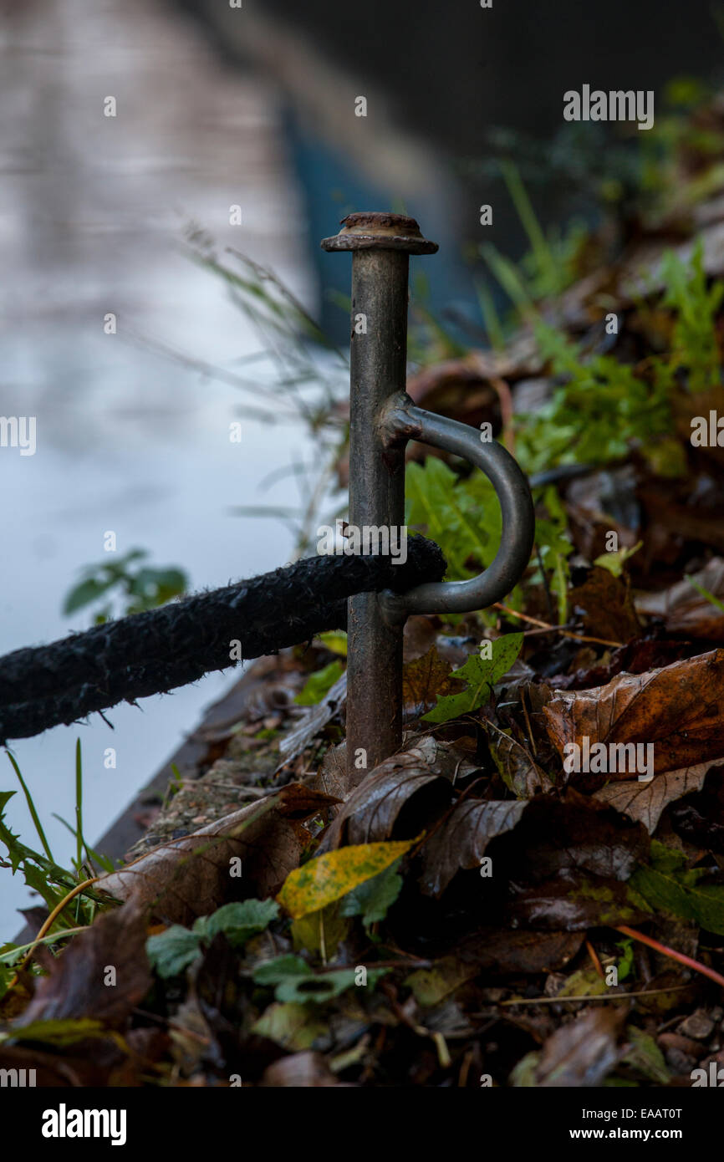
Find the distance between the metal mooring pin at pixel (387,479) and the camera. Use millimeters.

510 mm.

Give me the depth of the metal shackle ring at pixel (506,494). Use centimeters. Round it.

47 cm.

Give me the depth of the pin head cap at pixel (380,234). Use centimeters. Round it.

48 cm.

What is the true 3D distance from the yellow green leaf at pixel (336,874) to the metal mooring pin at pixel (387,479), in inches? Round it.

6 in.

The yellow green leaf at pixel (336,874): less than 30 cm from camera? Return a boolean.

False

